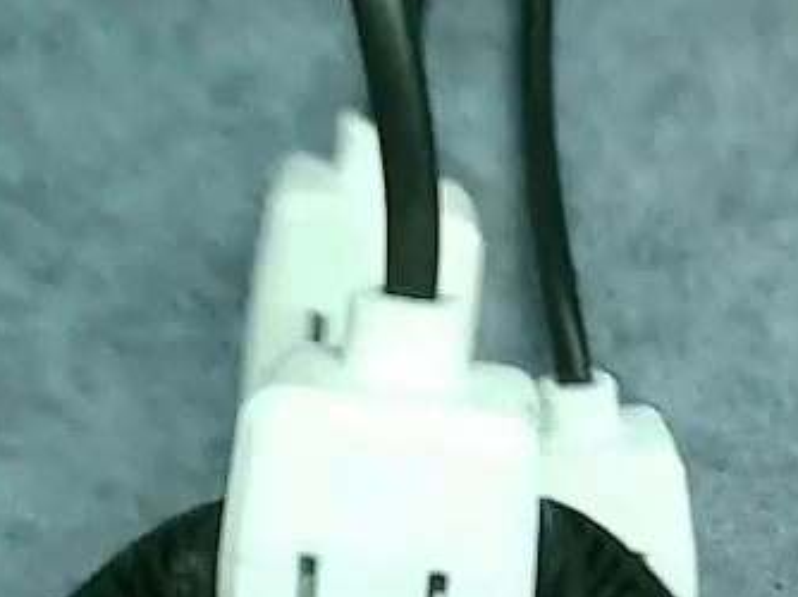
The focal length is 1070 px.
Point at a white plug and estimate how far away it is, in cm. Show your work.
Pixel: (381, 497)
Opposite edges: (221, 559), (530, 588)
Apparent size = sqrt((530 - 221)^2 + (588 - 559)^2) = 310 px
Actual size: about 3.0 cm
Distance from the camera = focal length * actual size / apparent size = 1070 * 3.0 / 310 = 10.4 cm
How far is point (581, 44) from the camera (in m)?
0.14
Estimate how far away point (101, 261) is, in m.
0.16
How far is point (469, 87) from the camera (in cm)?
14.4
